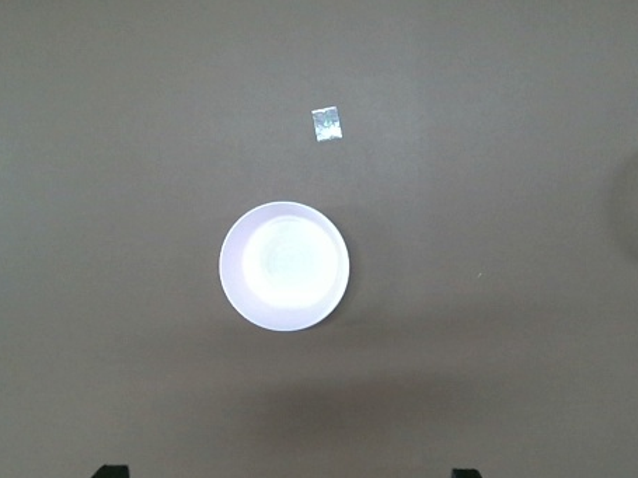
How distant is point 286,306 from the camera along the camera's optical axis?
1.769 feet

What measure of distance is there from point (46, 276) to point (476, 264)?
1.435 ft

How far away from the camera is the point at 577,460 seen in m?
0.541

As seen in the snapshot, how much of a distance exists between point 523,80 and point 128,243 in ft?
1.369

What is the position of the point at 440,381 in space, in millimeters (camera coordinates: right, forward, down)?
(124, 544, 146)

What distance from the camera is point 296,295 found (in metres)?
0.541

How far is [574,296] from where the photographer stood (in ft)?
1.735

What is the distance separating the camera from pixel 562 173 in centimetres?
52.1

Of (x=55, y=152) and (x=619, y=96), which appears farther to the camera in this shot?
(x=55, y=152)

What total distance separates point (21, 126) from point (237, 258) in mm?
254

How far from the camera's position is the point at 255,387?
0.558 meters

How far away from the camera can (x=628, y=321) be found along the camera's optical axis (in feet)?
1.731

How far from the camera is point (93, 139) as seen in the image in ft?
1.798

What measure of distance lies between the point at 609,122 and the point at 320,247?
29.8cm

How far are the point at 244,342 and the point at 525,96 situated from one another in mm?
365

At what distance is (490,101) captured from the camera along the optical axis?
52.0 cm

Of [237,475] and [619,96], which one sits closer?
[619,96]

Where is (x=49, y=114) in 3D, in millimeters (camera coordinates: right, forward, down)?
(-267, 548, -123)

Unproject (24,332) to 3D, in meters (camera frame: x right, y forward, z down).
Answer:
(-0.310, 0.569, 0.099)

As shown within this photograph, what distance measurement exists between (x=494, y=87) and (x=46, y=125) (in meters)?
0.438
